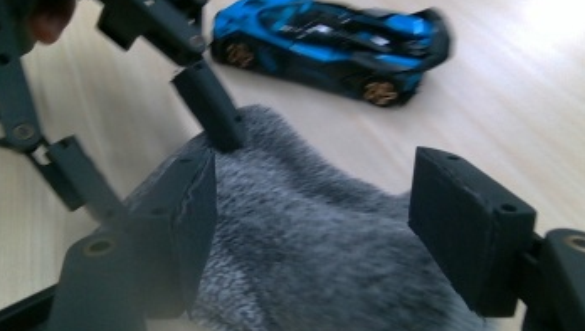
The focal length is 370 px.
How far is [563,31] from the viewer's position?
0.930 feet

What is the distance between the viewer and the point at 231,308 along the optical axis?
11.6cm

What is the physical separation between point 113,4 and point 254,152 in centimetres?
8.4

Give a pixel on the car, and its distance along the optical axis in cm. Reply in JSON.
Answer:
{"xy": [330, 31], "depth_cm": 21.7}

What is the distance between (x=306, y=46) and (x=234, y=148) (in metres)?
0.086

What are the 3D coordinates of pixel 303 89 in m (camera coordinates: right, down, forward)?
(0.007, -0.047, 0.226)

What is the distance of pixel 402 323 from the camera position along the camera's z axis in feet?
0.301

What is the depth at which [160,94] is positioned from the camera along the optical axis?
0.217 meters

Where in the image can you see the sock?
[321,236]

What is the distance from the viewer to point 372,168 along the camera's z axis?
0.194m

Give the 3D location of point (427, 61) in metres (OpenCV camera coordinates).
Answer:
(0.075, -0.058, 0.203)

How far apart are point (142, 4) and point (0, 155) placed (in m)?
0.119

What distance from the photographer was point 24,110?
11.0 cm

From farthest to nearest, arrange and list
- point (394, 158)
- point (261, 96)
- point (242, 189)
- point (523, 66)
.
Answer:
1. point (523, 66)
2. point (261, 96)
3. point (394, 158)
4. point (242, 189)

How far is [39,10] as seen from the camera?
0.137 metres

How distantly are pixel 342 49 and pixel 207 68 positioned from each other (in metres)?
0.091

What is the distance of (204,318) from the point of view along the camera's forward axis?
0.124 metres

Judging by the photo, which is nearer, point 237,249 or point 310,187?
point 237,249

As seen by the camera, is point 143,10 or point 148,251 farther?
point 143,10
